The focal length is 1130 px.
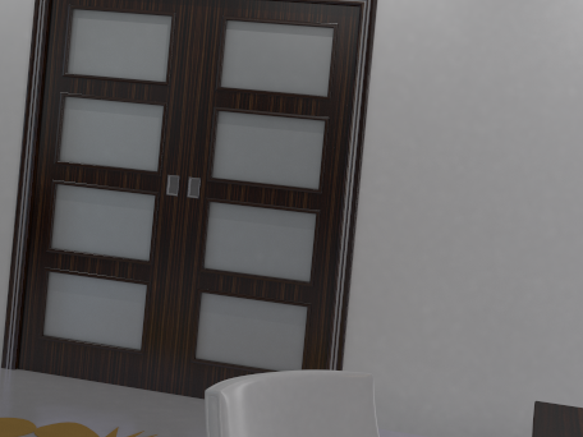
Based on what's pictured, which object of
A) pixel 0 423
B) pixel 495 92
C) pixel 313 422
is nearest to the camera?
pixel 313 422

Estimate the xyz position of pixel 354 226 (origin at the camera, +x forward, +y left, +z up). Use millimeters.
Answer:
(5414, -299, -37)

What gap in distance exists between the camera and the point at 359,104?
211 inches

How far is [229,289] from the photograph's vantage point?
5.60 meters

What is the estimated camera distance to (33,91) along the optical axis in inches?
226

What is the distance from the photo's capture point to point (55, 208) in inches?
228

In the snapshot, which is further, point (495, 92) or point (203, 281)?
point (203, 281)

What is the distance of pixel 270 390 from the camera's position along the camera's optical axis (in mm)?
2748

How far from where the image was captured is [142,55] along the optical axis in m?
5.64

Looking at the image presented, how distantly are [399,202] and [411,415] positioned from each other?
3.27 ft

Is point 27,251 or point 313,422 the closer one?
point 313,422

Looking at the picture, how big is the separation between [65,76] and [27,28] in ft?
1.06

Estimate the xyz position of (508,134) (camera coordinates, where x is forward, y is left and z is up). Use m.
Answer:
(5.24, -1.00, 0.39)

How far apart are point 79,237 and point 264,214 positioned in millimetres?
976

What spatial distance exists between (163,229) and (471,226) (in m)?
1.51

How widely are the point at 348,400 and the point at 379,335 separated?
8.42ft

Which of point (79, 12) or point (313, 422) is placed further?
point (79, 12)

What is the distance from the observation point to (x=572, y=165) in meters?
5.18

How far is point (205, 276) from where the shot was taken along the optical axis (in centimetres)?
562

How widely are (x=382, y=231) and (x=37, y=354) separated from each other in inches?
74.8

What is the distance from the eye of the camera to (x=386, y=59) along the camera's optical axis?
5330mm

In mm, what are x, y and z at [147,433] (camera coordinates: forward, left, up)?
(4993, 625, -929)

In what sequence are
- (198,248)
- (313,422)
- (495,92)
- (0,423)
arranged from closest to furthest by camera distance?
(313,422) → (0,423) → (495,92) → (198,248)
